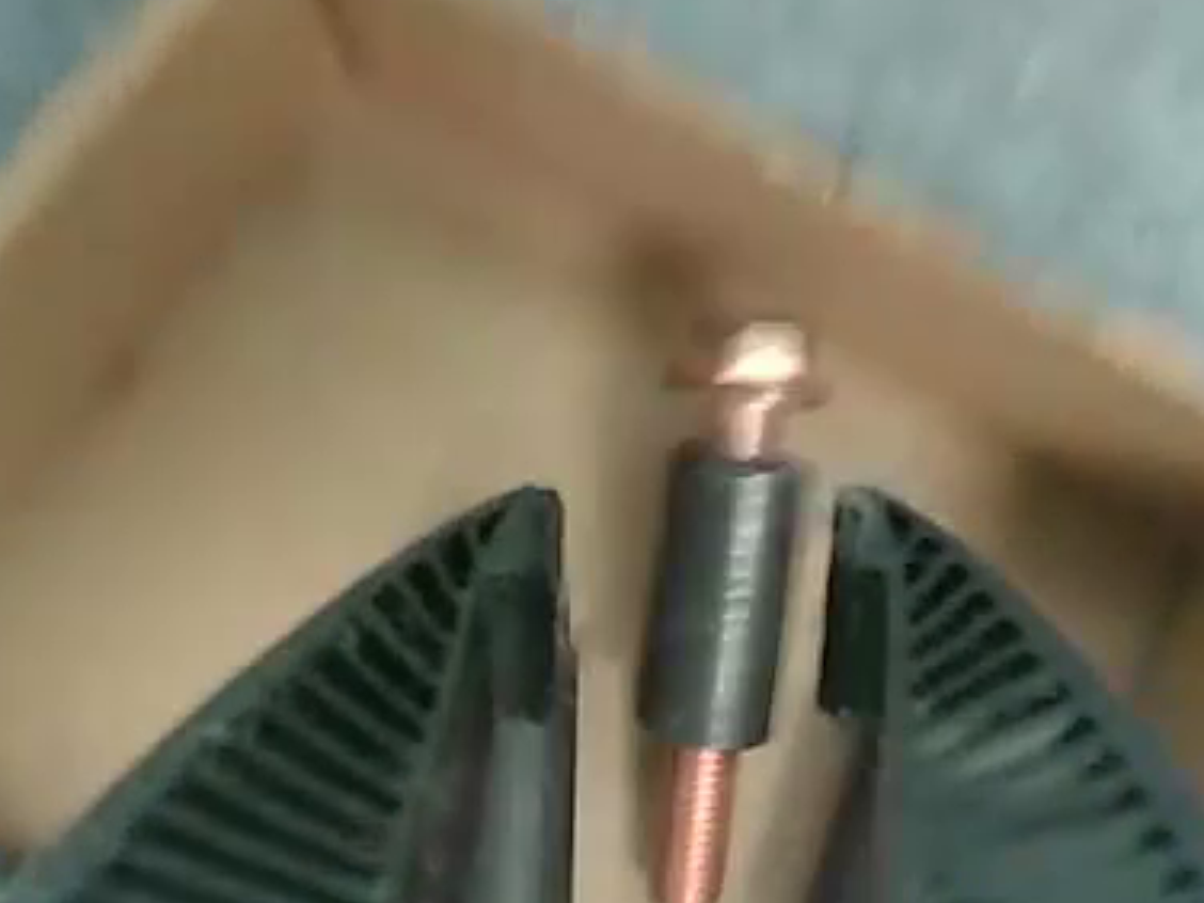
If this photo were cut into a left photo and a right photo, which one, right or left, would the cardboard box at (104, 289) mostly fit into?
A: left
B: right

A

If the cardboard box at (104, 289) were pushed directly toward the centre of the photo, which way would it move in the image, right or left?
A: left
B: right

B

